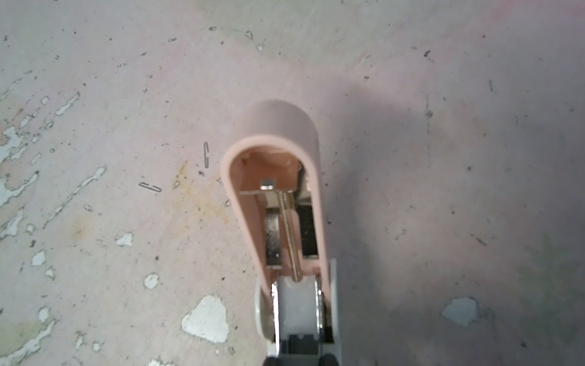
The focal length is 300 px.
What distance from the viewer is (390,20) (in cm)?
14.2

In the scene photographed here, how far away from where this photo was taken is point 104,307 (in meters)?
0.136

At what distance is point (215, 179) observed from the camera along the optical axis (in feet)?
0.458

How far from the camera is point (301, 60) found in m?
0.145

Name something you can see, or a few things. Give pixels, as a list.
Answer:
- pink-and-white stapler [278, 178]

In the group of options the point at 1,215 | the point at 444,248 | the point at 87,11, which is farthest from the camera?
the point at 87,11

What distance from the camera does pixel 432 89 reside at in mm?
130

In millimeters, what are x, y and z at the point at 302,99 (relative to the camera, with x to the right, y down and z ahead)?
(5, -35, 141)

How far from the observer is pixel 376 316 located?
11.3 cm

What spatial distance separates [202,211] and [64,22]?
0.468ft

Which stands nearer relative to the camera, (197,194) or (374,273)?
(374,273)

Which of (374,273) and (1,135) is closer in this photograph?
(374,273)

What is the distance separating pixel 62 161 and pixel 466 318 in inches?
7.83

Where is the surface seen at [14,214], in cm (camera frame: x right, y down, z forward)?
(-14.5, 1.6, 15.7)

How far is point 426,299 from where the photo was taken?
112 millimetres

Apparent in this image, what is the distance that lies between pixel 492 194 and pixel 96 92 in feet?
0.640

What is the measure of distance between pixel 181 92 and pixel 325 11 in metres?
0.080

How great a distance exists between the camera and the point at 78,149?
0.159 m
